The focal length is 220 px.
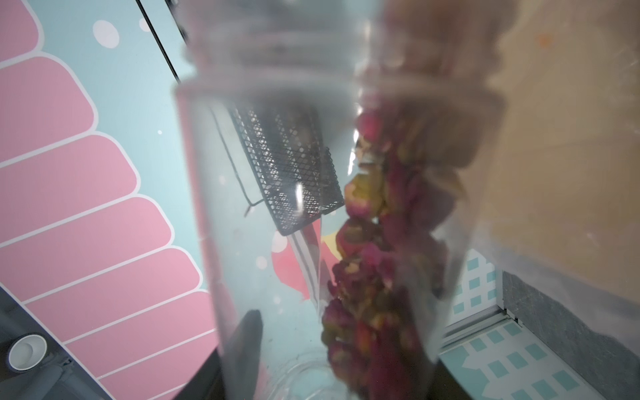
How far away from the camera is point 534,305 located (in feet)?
1.52

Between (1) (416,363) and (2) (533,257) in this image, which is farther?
(2) (533,257)

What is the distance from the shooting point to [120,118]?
0.35 metres

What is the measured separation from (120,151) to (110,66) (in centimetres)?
11.7

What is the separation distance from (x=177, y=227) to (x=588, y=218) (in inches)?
19.80

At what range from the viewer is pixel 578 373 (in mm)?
458

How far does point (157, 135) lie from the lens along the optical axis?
1.196ft

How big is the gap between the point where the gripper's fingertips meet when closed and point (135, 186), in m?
0.44

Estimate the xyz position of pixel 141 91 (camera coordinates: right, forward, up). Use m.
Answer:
(-0.279, 0.343, 0.147)

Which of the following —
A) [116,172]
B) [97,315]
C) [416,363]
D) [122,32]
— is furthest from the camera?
[97,315]

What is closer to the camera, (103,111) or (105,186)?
(103,111)

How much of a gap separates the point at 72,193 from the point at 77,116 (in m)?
0.12

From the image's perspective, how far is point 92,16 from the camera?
1.003 ft

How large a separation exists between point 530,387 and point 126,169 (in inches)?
35.17

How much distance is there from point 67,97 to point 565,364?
1.04m

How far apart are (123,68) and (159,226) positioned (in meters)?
0.24

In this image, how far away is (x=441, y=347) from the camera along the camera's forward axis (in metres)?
0.58

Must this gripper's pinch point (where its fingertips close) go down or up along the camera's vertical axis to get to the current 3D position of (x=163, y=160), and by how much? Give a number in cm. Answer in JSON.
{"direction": "up", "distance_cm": 10.3}

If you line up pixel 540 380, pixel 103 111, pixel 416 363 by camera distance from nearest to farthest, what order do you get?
pixel 416 363 → pixel 103 111 → pixel 540 380

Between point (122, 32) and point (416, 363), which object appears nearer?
point (416, 363)

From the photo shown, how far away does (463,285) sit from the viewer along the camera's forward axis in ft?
1.87

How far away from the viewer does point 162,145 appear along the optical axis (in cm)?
37.0

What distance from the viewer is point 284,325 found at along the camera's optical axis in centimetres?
10.2

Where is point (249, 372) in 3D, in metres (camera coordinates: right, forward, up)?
(-0.027, 0.081, -0.060)

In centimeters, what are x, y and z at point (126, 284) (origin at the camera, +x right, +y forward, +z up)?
(-38.3, 43.4, -16.4)

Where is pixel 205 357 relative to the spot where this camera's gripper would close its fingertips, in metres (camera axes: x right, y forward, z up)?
(-0.269, 0.414, -0.298)

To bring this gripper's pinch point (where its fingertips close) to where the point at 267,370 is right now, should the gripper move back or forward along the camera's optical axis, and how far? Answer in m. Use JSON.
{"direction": "back", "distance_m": 0.025}
